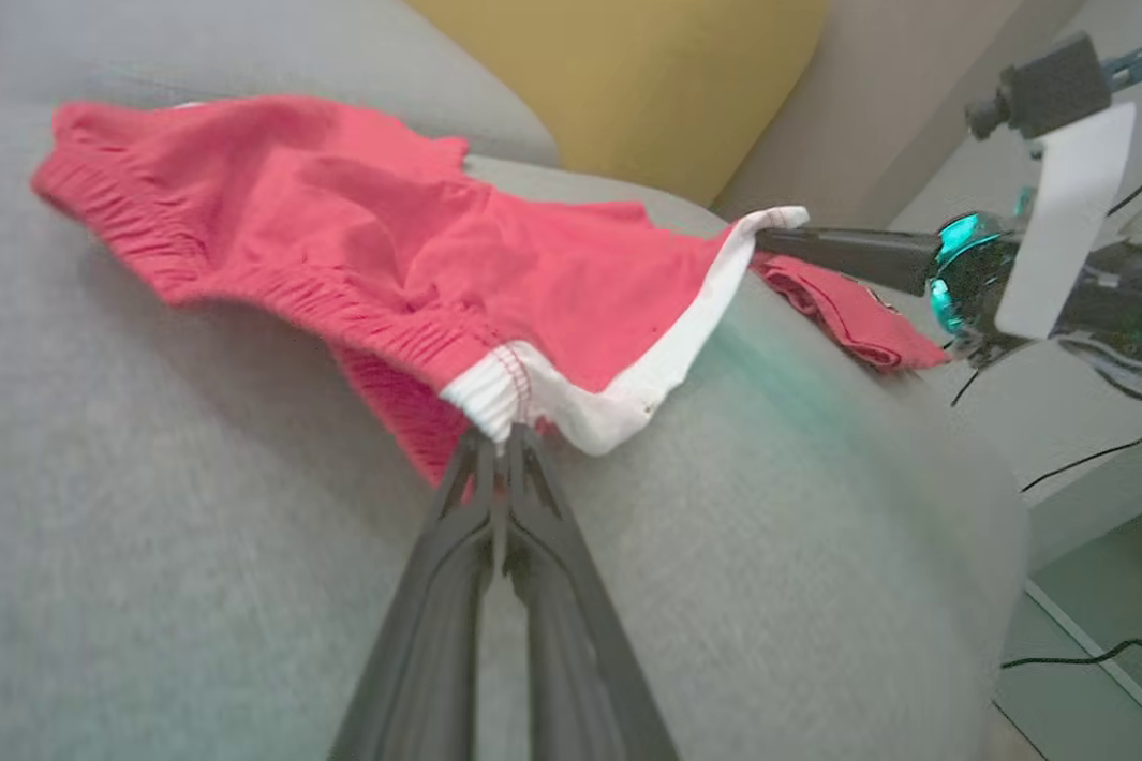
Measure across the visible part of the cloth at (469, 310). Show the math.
Physical size ≈ 23.8 cm
Edges: (87, 224), (692, 361)
Size in the image = √((692 − 87)² + (361 − 224)²) = 620 px
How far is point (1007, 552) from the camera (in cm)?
31.6
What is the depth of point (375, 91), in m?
0.51
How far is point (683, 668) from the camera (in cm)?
15.7
